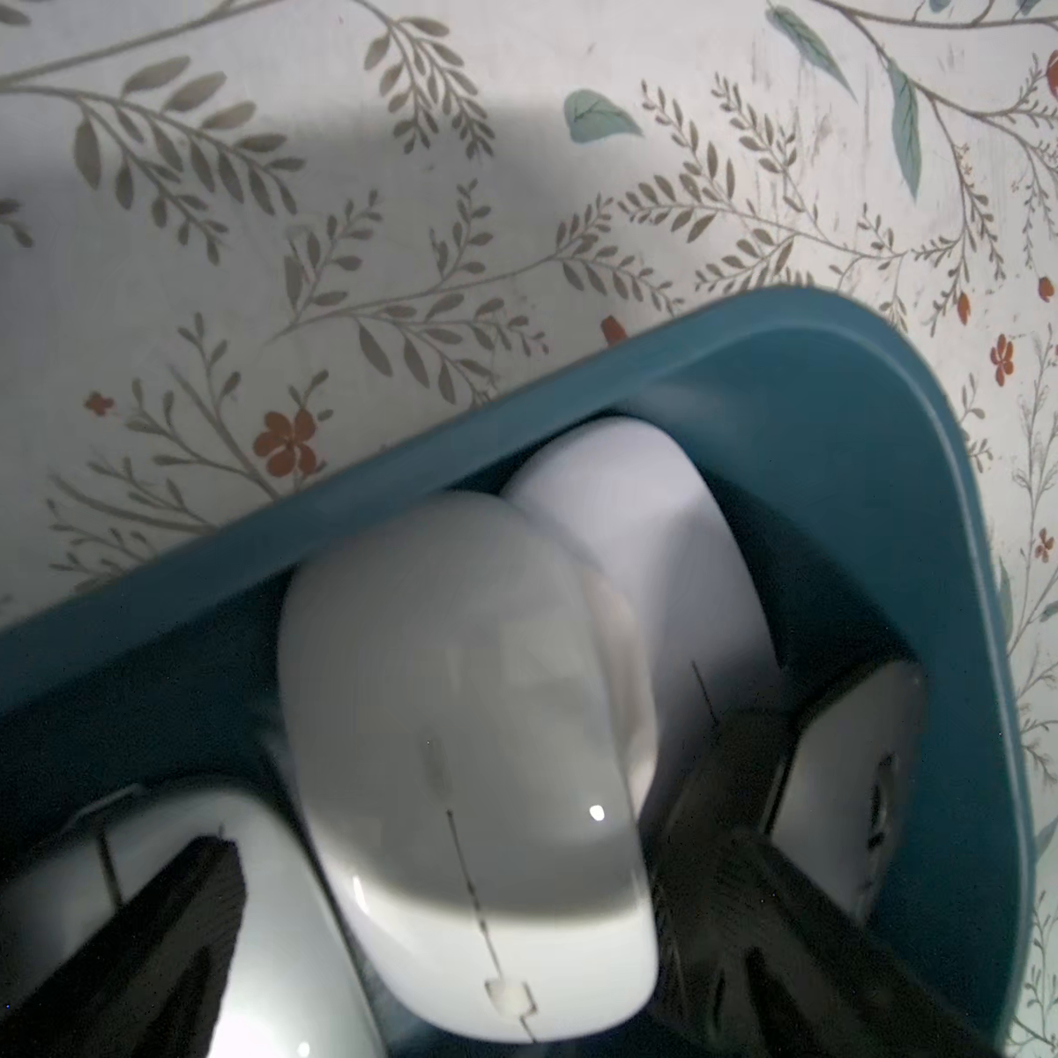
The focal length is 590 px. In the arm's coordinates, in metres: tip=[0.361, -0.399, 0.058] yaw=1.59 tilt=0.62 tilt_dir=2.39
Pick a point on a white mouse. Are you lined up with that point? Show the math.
White mouse: at (465, 715)
Going straight down, the gripper lands at: (469, 862)
Gap right in the picture ≈ -0.001 m
Gap up in the picture ≈ 0.022 m
Picture right, in the arm's axes = (cos(yaw), sin(yaw)) = (cos(1.59), sin(1.59)) = (-0.019, 1.000)
Picture up, in the arm's axes = (-sin(yaw), cos(yaw)) = (-1.000, -0.019)
Move = gap right × picture right + gap up × picture up = -0.001 × (-0.019, 1.000) + 0.022 × (-1.000, -0.019) = (-0.022, -0.001) m
Target = tip + move = (0.361, -0.399) + (-0.022, -0.001) = (0.339, -0.400) m
Distance to move = √((-0.022)² + (-0.001)²) = 0.022 m
Lined up (within 0.02 m)? 0.022 ≥ 0.02, so no
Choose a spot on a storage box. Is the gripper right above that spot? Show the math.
Storage box: at (951, 513)
Going straight down, the gripper lands at: (469, 862)
Gap right in the picture ≈ 0.084 m
Gap up in the picture ≈ 0.051 m
Picture right, in the arm's axes = (cos(yaw), sin(yaw)) = (cos(1.59), sin(1.59)) = (-0.019, 1.000)
Picture up, in the arm's axes = (-sin(yaw), cos(yaw)) = (-1.000, -0.019)
Move = gap right × picture right + gap up × picture up = 0.084 × (-0.019, 1.000) + 0.051 × (-1.000, -0.019) = (-0.053, 0.083) m
Target = tip + move = (0.361, -0.399) + (-0.053, 0.083) = (0.308, -0.316) m
Distance to move = √((-0.053)² + 0.083²) = 0.098 m
Lined up (within 0.02 m)? 0.098 ≥ 0.02, so no
